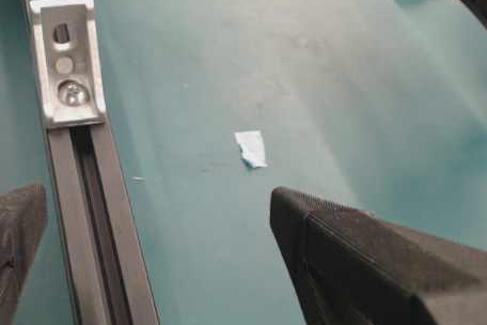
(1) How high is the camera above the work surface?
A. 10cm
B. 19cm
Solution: B
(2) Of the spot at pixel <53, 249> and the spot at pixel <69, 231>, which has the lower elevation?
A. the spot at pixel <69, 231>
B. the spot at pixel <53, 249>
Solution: B
